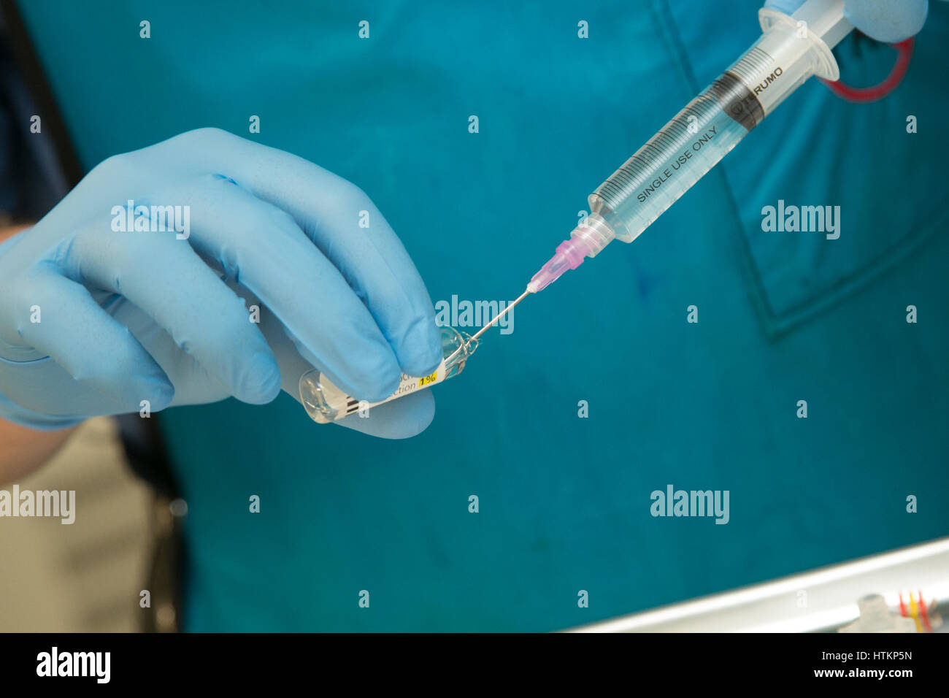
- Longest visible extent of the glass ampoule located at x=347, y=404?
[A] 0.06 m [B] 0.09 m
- A
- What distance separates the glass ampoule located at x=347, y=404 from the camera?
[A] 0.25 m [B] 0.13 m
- A
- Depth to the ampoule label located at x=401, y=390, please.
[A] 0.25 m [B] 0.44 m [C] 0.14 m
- A
